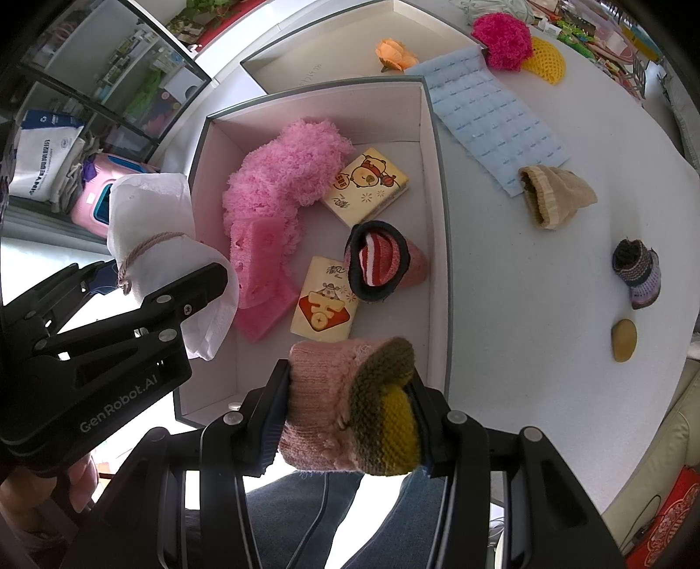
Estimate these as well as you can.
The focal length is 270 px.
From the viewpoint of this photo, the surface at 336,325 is 22.8 cm away.
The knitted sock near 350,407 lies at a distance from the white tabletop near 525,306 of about 21.0 cm.
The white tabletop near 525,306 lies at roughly 21.1 cm from the camera.
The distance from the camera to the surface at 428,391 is 9.0 cm.
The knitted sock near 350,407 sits 8.1 cm from the camera.
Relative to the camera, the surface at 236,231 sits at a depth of 17.8 cm.
